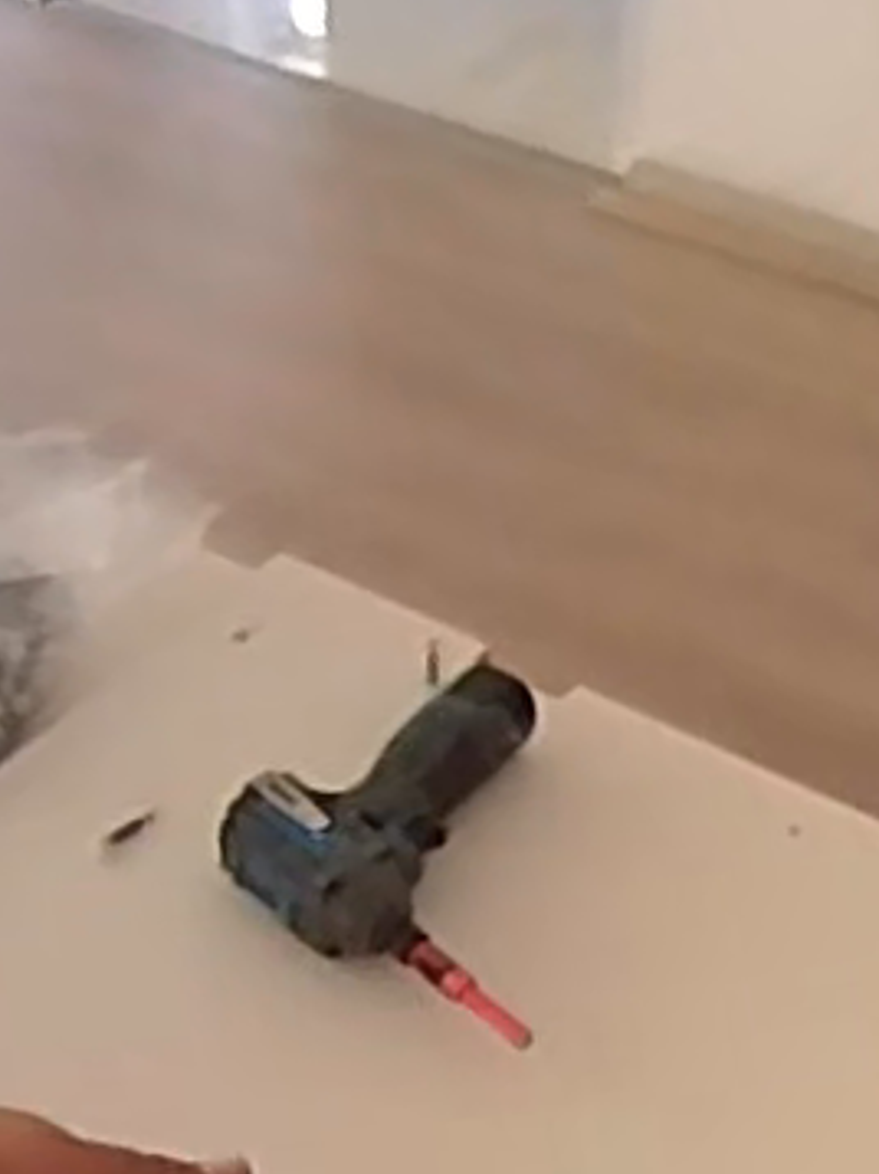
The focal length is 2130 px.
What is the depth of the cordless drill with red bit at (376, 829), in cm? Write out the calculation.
Opposite edges: (486, 659), (486, 1028)
Real span ≈ 19.6 cm
Apparent span = 1028 - 659 = 369 px
Distance from the camera = focal length · real span / apparent span = 2130 · 19.6 / 369 = 113.1 cm
